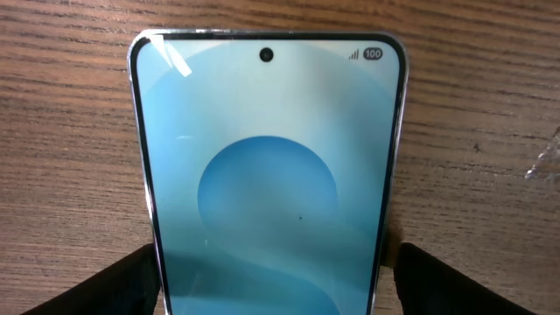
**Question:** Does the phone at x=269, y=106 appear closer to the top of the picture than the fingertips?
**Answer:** yes

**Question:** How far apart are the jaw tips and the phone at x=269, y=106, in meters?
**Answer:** 0.051

